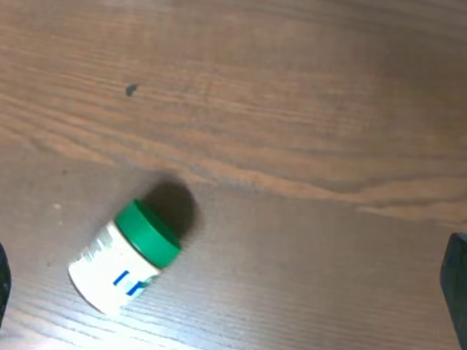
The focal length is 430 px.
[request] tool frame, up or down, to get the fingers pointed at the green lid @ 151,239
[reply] Down
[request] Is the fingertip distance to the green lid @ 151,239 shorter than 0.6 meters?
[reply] Yes
